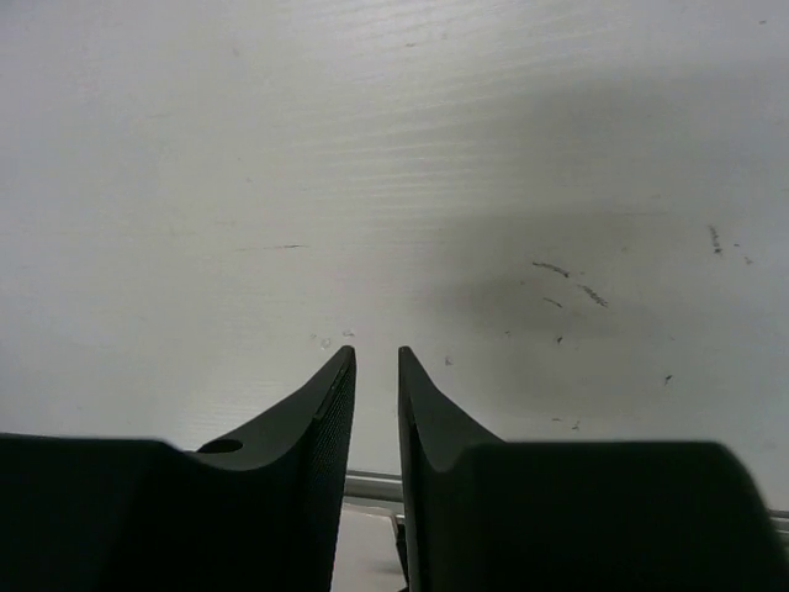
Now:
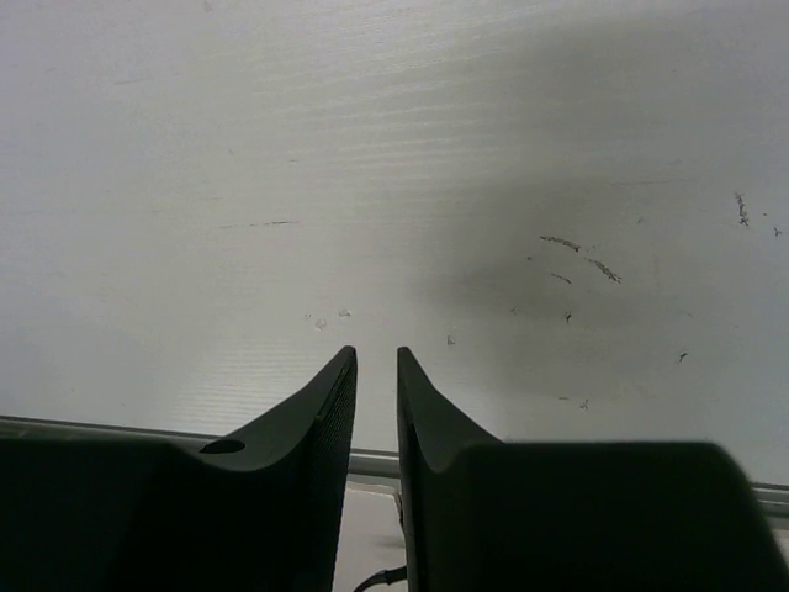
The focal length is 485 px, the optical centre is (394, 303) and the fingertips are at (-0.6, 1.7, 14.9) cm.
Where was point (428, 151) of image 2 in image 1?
[430, 183]
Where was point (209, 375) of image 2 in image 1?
[213, 394]
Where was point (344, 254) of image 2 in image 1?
[350, 277]
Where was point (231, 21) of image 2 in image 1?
[252, 65]
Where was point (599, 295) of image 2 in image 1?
[588, 319]
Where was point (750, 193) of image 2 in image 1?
[722, 226]
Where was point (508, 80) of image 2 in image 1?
[504, 122]
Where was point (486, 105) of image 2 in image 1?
[484, 143]
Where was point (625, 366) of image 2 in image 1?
[614, 388]
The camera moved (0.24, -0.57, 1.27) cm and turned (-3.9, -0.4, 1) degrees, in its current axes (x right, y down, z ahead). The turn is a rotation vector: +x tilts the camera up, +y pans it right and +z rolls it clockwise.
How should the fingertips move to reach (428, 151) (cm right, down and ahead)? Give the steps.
Match in image 1: (430, 183)
Lens distortion: small
Without the rotation = (430, 183) rotated by (3.9, 0.4, -1) degrees = (432, 147)
Disparity in x = 432 − 428 = 4 px, too small to triangulate
Estimated depth ≈ 16.9 cm
Right of the camera = (x − centre x) × depth / focal length = (428 − 394) × 16.9 / 485 = 1.2 cm
Down from the camera = (y − centre y) × depth / focal length = (151 − 303) × 16.9 / 485 = -5.3 cm
Offset = (right, down, depth) − fingertips = (1.2, -5.3, 16.9) − (-0.6, 1.7, 14.9) = (1.8, -7.0, 2.0) cm
Would the fingertips close on that exact spot? no
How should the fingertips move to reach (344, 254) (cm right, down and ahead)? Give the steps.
Match in image 1: (350, 277)
Lens distortion: small
Without the rotation = (350, 277) rotated by (3.9, 0.4, -1) degrees = (352, 244)
Disparity in y = 244 − 254 = -10 px
Pixels from centre = 244 − 303 = -59 px
Depth = (focal length × move down − pixels from centre × move ahead) / disparity = (485 × (-0.57) − (-59) × 1.27) / (-10) = (-276.45 − (-74.93)) / (-10) = -201.52 / (-10) = 20.2 cm
Right of the camera = (x − centre x) × depth / focal length = (344 − 394) × 20.2 / 485 = -2.1 cm
Down from the camera = (y − centre y) × depth / focal length = (254 − 303) × 20.2 / 485 = -2.0 cm
Offset = (right, down, depth) − fingertips = (-2.1, -2.0, 20.2) − (-0.6, 1.7, 14.9) = (-1.5, -3.7, 5.3) cm
Would the fingertips close on that exact spot? no
